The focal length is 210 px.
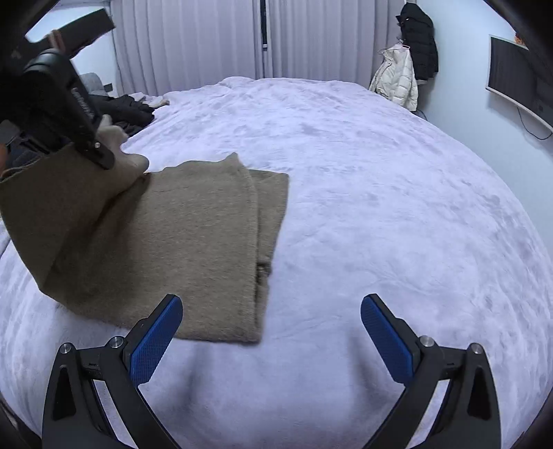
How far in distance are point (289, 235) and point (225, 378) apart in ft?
0.466

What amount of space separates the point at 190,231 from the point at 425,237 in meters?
0.259

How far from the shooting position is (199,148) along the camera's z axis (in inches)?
15.22

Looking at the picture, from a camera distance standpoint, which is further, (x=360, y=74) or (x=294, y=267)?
(x=360, y=74)

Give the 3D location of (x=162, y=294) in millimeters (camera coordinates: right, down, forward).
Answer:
(-94, 51, 165)

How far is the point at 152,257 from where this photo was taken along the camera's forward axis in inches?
7.42

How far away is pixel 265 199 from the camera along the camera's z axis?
0.793ft

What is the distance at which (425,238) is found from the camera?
0.194m

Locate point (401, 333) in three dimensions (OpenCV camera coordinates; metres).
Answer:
(0.053, 0.039, 0.067)

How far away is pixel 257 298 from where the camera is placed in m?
0.160

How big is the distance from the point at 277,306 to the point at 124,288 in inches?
5.79

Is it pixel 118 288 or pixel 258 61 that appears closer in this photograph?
pixel 118 288

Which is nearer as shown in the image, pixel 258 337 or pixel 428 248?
pixel 258 337

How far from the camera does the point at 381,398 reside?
0.313 feet

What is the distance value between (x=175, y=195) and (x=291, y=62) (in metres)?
1.673

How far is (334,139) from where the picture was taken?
36.2cm

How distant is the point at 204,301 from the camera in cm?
15.9
